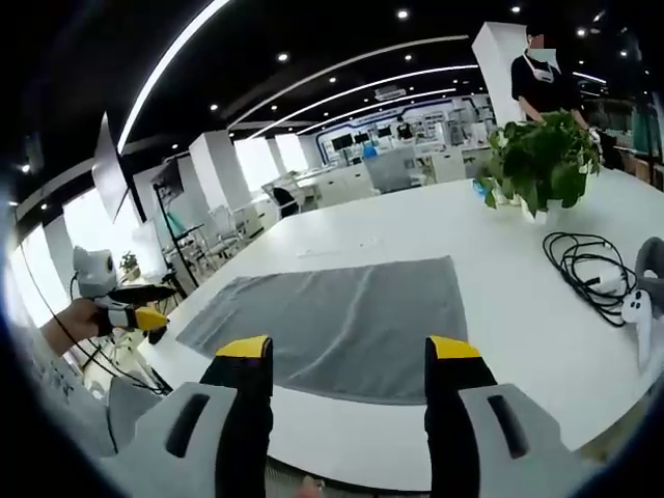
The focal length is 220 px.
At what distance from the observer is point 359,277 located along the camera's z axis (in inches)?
20.14

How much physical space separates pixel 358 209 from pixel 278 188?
2.07 metres

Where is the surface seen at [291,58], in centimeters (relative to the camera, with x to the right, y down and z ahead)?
(-84.4, -293.3, 253.0)

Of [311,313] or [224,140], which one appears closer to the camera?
[311,313]

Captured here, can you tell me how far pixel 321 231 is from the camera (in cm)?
90.9

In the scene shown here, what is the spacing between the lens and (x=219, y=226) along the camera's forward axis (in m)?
3.28

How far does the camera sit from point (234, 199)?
4334 mm

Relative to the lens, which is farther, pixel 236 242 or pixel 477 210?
pixel 236 242

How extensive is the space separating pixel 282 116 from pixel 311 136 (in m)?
1.08

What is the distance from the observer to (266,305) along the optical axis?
1.688 feet

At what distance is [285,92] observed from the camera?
384.8 centimetres

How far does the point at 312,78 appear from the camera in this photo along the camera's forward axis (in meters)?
3.48

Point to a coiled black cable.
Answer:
(591, 270)

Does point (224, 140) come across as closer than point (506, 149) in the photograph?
No

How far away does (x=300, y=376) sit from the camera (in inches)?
11.65

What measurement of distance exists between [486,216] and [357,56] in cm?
401.7

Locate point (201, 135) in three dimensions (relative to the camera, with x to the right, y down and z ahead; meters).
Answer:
(-3.096, -2.324, 3.646)

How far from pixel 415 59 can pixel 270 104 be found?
343.9cm

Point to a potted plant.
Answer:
[540,161]
